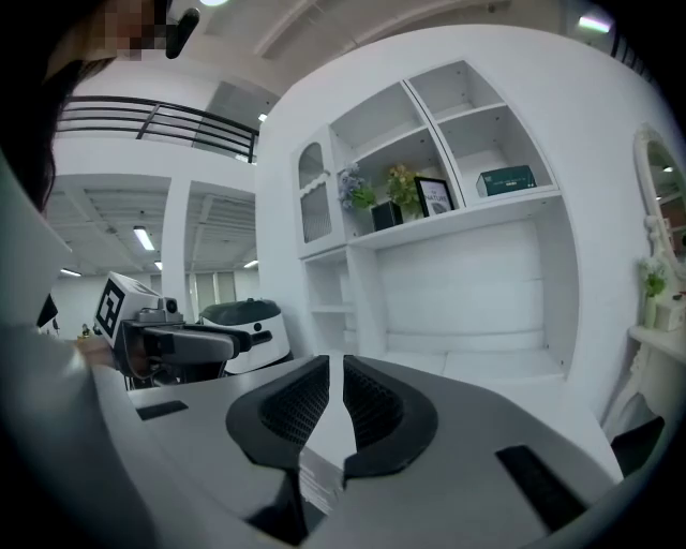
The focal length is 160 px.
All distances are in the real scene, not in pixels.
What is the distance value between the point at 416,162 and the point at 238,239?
4139 mm

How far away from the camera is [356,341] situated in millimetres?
890

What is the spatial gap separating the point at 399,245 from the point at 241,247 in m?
4.65

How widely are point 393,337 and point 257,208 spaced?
6.362 ft

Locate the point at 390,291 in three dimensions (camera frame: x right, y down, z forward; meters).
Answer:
(0.239, 0.090, 0.776)

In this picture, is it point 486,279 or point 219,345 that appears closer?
point 219,345

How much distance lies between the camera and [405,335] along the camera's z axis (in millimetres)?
725

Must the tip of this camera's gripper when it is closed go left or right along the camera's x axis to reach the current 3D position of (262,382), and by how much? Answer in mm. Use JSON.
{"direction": "left", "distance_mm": 33}

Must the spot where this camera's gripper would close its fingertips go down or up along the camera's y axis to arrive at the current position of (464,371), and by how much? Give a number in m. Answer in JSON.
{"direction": "down", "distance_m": 0.297}

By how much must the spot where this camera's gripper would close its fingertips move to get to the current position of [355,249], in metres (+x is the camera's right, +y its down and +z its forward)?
(0.060, -0.149, 0.545)

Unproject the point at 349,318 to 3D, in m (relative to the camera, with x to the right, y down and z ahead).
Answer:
(0.046, 0.274, 0.938)

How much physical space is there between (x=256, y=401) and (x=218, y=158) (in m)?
2.49

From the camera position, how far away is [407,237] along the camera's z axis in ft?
2.00

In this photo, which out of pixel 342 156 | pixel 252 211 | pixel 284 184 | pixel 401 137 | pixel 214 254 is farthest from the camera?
pixel 214 254

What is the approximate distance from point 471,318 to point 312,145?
111.5 cm

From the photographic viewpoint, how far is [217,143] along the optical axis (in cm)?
157.3

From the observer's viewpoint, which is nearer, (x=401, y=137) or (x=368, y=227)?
(x=401, y=137)

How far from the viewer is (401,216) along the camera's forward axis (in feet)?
2.00

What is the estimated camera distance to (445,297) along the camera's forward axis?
2.032 ft

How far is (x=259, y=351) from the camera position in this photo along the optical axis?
2.950ft

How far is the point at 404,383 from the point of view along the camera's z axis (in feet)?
0.23

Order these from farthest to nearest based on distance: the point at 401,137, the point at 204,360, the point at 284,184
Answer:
the point at 284,184 > the point at 401,137 > the point at 204,360

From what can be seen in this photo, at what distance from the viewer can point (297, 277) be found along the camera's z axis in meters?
1.24

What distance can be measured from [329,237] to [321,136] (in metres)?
0.55

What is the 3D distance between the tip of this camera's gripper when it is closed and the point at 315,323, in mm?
721

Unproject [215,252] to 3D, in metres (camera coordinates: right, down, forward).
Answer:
(-3.730, -0.603, 4.067)
